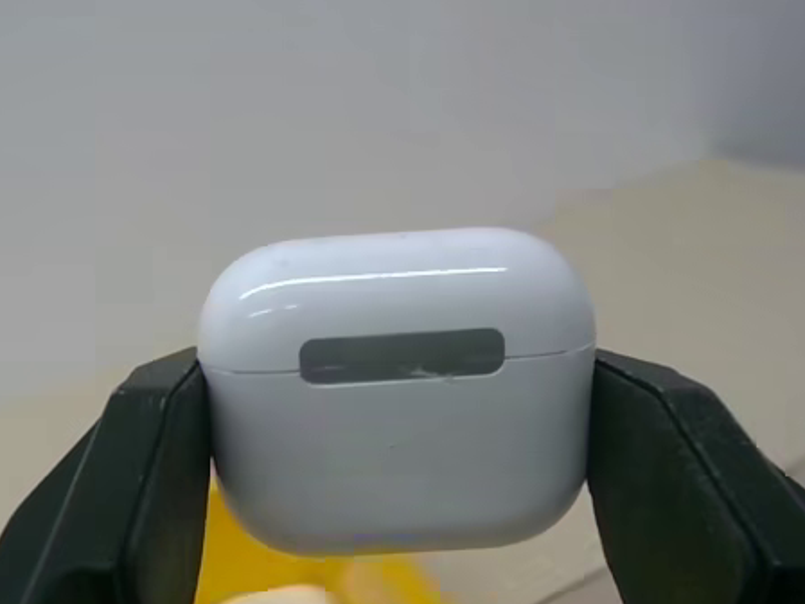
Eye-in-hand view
(1) The white case at (399,378): how wide? Report lengths in centimetres. A rough figure will do. Leave out the unit.
Solution: 5
(2) From where this photo was taken, how far away is the white case at (399,378)? Report lengths in centimetres. A rough figure will do. Leave out the unit.
Solution: 9
